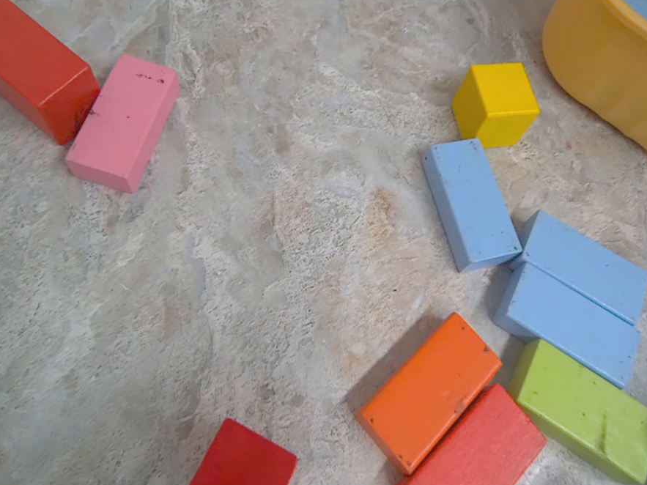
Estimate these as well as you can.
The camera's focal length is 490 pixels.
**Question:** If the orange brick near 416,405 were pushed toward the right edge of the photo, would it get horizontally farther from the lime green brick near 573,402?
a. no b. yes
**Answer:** a

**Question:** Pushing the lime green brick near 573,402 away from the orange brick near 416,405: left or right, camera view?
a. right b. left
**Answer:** a

